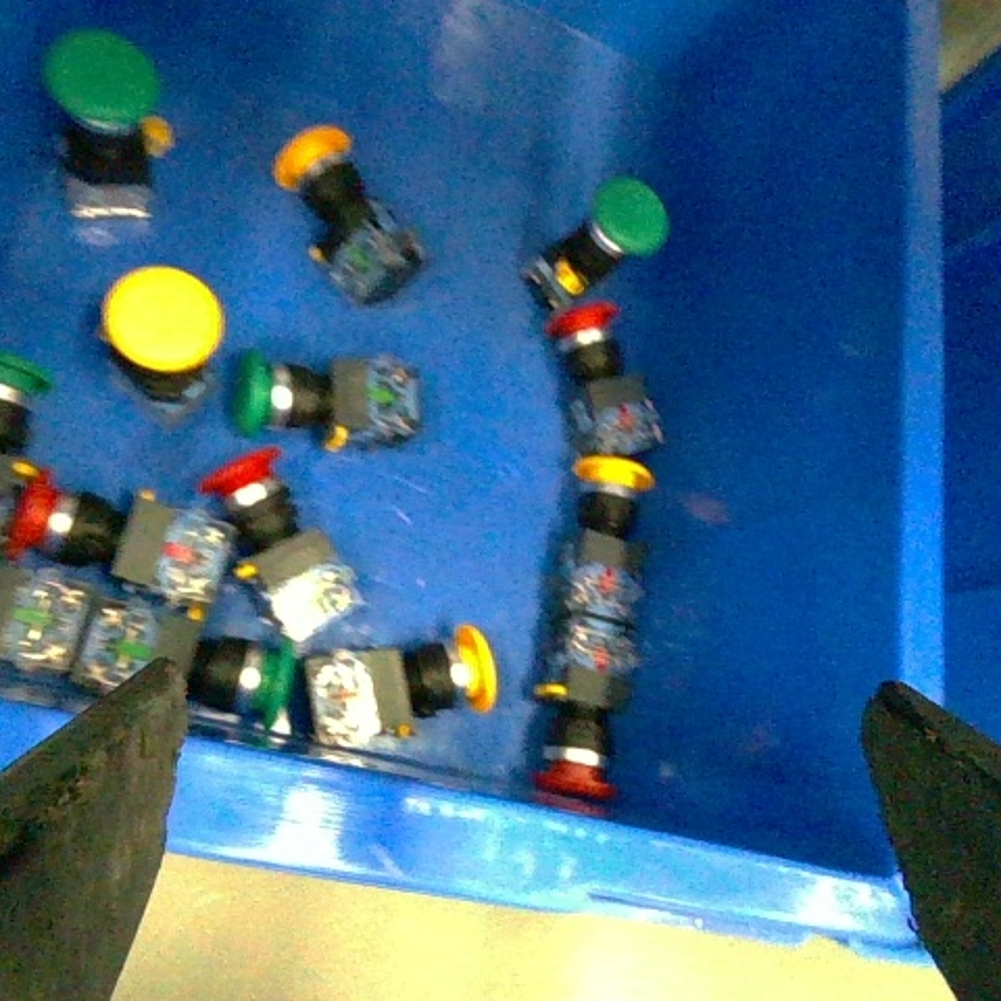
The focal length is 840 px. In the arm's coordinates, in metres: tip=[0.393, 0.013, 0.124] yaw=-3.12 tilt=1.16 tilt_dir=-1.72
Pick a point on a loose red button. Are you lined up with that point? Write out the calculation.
Loose red button: pixel (242, 478)
Going straight down, the gripper lands at: (332, 834)
Gap right in the picture ≈ -0.020 m
Gap up in the picture ≈ 0.144 m
Picture right, in the arm's axes = (cos(yaw), sin(yaw)) = (cos(-3.12), sin(-3.12)) = (-1.000, -0.022)
Picture up, in the arm's axes = (-sin(yaw), cos(yaw)) = (0.022, -1.000)
Move = gap right × picture right + gap up × picture up = -0.020 × (-1.000, -0.022) + 0.144 × (0.022, -1.000) = (0.023, -0.144) m
New position = tip + move = (0.393, 0.013) + (0.023, -0.144) = (0.416, -0.131) m
Length of the move = √(0.023² + (-0.144)²) = 0.146 m
Lined up (within 0.02 m)? 0.146 ≥ 0.02, so no
